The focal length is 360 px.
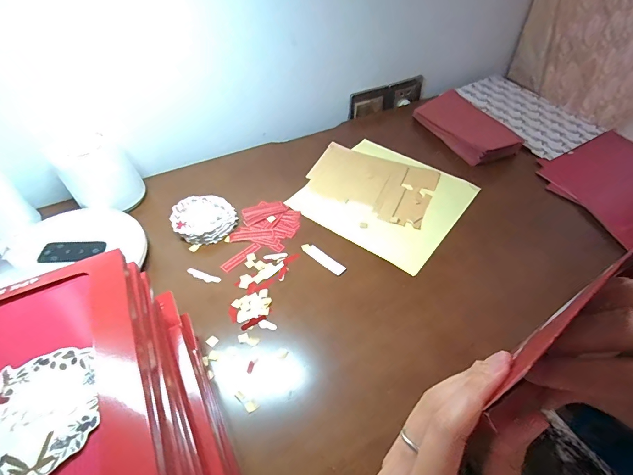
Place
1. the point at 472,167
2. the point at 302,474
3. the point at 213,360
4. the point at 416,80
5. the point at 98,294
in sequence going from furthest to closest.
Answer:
the point at 416,80 → the point at 472,167 → the point at 213,360 → the point at 302,474 → the point at 98,294

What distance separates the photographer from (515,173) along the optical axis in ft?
1.909

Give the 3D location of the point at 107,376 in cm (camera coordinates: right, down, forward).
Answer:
(-11.1, 7.5, 19.6)

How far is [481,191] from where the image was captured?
554 mm

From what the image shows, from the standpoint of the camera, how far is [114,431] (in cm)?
17.4

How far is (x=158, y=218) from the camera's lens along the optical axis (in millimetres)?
537

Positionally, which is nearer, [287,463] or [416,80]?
[287,463]

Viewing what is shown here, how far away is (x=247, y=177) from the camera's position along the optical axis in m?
0.591

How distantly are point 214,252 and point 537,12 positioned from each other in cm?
77.3

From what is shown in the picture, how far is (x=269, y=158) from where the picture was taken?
0.618 metres

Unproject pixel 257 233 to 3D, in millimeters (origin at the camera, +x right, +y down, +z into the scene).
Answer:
(-80, -4, 500)

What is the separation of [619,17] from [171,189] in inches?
40.91

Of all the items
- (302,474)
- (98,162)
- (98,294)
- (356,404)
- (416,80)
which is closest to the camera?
(98,294)

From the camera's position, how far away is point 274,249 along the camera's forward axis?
47.9 centimetres

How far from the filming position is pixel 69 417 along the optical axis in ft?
0.586

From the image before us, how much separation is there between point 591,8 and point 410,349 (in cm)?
84.0

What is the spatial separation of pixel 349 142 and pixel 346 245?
9.40 inches

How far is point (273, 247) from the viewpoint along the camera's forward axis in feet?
1.584

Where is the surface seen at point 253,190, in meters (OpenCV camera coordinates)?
(-0.098, -0.073, 0.582)

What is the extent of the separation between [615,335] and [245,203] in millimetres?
495

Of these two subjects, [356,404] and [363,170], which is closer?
[356,404]

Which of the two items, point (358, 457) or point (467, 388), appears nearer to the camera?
point (467, 388)

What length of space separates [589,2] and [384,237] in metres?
0.703
